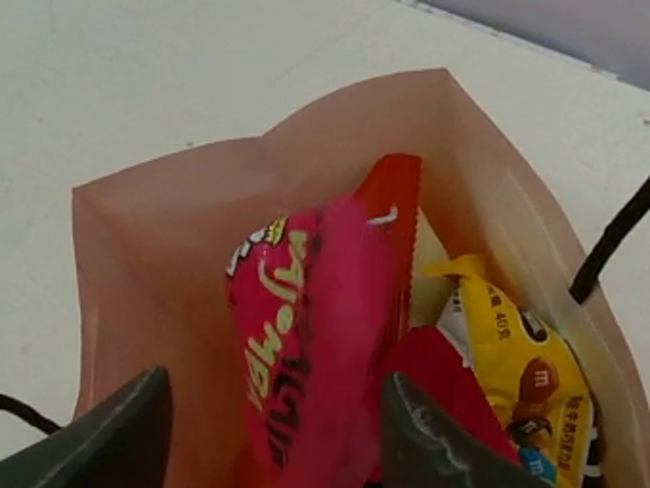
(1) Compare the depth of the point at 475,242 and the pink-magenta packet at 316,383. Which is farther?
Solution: The point at 475,242
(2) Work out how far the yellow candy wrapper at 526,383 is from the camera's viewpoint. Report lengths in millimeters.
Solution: ~184 millimeters
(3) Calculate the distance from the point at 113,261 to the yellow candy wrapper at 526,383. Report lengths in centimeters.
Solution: ~11.8 centimeters
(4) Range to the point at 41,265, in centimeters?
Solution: ~52.0 centimeters
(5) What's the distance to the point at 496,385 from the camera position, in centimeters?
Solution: ~18.3 centimeters
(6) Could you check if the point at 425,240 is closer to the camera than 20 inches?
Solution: Yep
